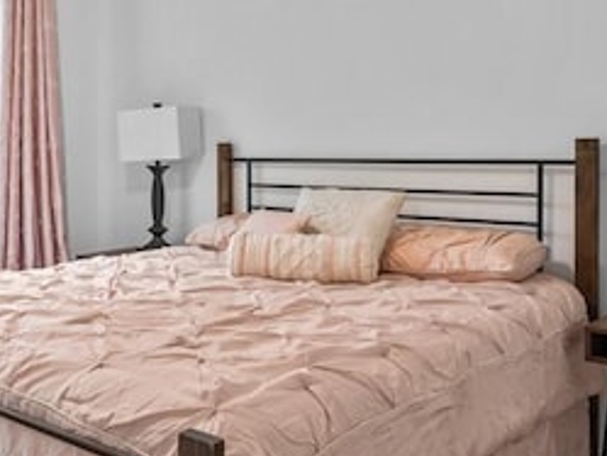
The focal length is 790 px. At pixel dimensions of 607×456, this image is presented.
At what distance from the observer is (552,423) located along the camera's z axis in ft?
9.38

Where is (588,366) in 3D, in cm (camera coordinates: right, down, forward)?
(91, 45, 303)

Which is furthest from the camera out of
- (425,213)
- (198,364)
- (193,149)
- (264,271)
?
(193,149)

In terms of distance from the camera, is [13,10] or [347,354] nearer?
[347,354]

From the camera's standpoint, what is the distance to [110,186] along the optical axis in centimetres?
470

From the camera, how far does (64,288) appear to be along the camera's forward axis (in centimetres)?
264

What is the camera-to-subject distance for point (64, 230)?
426 cm

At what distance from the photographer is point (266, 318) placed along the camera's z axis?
7.67 ft

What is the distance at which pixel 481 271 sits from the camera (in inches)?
119

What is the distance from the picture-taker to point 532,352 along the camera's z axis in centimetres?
260

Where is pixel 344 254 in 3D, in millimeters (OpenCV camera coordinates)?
(128, 89, 2976)

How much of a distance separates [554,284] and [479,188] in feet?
1.86

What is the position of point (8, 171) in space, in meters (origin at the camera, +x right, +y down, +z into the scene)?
(-1.54, -0.29, 3.95)

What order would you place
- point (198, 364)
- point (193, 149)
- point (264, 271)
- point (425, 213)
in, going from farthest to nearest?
point (193, 149)
point (425, 213)
point (264, 271)
point (198, 364)

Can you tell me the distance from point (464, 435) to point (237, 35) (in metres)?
2.58

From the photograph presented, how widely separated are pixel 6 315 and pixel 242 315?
26.5 inches

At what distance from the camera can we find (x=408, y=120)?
12.0 ft

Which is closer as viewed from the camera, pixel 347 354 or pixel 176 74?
pixel 347 354

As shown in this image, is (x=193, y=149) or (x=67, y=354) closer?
(x=67, y=354)

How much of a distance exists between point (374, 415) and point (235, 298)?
0.90m

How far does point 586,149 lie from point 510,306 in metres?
0.79

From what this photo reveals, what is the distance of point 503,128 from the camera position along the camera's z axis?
11.3 feet

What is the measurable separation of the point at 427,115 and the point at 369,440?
210 cm
